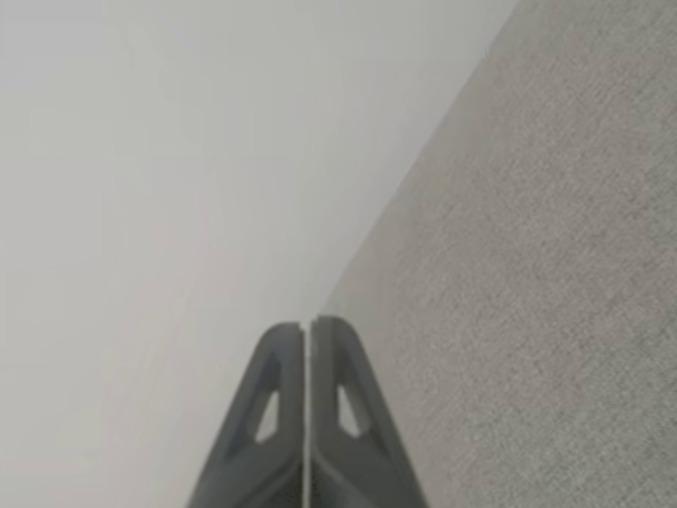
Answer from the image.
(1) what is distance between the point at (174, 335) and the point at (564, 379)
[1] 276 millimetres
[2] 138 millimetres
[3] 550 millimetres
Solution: 3
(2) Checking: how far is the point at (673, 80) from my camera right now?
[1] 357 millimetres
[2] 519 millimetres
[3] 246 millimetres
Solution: 3
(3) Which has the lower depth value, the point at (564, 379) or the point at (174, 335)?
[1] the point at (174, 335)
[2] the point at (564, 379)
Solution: 2
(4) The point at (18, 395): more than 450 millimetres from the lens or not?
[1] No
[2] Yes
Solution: 2
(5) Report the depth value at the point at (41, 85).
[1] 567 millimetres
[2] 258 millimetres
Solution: 1
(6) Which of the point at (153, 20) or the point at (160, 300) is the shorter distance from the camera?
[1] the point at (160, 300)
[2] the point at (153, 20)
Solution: 2
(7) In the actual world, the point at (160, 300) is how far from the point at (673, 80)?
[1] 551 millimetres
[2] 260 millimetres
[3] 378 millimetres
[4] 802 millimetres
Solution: 1
